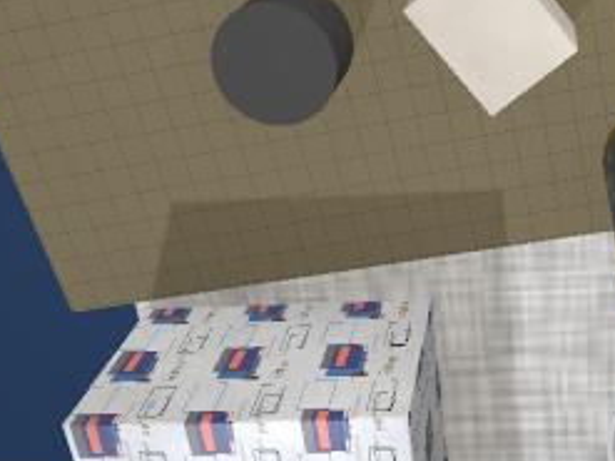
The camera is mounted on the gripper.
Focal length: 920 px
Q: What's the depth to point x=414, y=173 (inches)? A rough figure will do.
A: Roughly 17 in.
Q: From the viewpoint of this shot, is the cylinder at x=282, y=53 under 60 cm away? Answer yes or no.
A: Yes
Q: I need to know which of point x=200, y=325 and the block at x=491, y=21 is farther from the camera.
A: That would be point x=200, y=325.
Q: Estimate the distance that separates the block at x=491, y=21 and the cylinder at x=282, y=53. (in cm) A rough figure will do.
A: Estimated: 9 cm.
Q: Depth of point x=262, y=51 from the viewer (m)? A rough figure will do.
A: The camera is 0.39 m from point x=262, y=51.
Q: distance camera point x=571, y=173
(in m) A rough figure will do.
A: I'd say 0.42 m.
